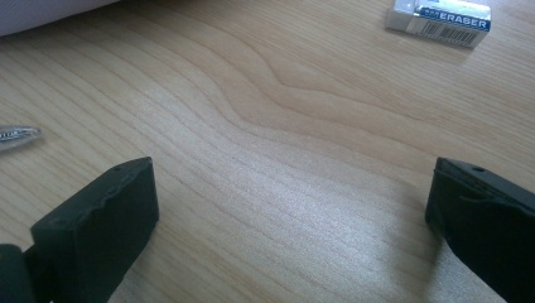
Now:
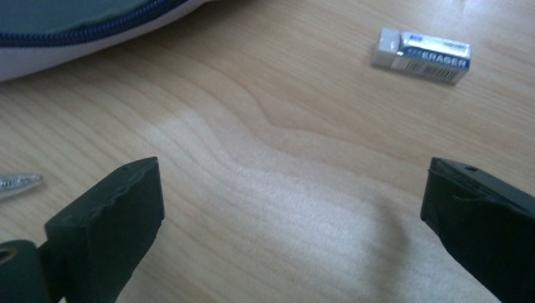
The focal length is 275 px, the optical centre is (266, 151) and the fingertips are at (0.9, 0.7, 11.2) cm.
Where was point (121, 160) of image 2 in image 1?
[124, 118]
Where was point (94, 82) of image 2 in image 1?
[96, 42]
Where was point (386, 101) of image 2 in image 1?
[401, 64]
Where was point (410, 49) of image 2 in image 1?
[427, 10]
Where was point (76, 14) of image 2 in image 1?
out of view
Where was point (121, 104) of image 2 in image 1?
[125, 63]
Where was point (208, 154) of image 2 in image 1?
[217, 113]
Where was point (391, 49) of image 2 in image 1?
[408, 9]
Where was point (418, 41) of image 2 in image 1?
[435, 2]
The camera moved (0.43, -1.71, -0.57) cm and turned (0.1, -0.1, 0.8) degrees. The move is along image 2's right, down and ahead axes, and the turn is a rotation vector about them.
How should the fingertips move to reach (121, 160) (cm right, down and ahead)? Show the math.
Match in image 1: (124, 118)
Lens distortion: small
Corrected for the turn = (124, 118) rotated by (-0.1, 0.1, -0.8) degrees = (124, 120)
Shift in y = 120 - 160 = -40 px
Pixels from centre = 120 - 151 = -31 px
Depth = (focal length * move down - pixels from centre * move ahead) / shift = (275 * (-1.71) - (-31) * (-0.57)) / (-40) = (-470.25 - 17.67) / (-40) = -487.92 / (-40) = 12.2 cm
Right of the camera = (x - centre x) * depth / focal length = (121 - 266) * 12.2 / 275 = -6.4 cm
Down from the camera = (y - centre y) * depth / focal length = (160 - 151) * 12.2 / 275 = 0.4 cm
From the fingertips = (right, down, depth) - fingertips = (-6.4, 0.4, 12.2) - (0.9, 0.7, 11.2) = (-7.3, -0.3, 1.0) cm
Would closing now pinch that exact spot? no
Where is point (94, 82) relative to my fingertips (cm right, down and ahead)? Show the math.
Match in image 1: (96, 42)
Lens distortion: small
Corrected for the turn = (96, 42) rotated by (-0.1, 0.1, -0.8) degrees = (95, 45)
Shift in y = 45 - 82 = -37 px
Pixels from centre = 45 - 151 = -106 px
Depth = (focal length * move down - pixels from centre * move ahead) / shift = (275 * (-1.71) - (-106) * (-0.57)) / (-37) = (-470.25 - 60.42) / (-37) = -530.67 / (-37) = 14.3 cm
Right of the camera ~ -9.1 cm
Down from the camera ~ -3.6 cm
From the fingertips = (right, down, depth) - fingertips = (-9.1, -3.6, 14.3) - (0.9, 0.7, 11.2) = (-10.0, -4.3, 3.1) cm
Would closing now pinch that exact spot? no
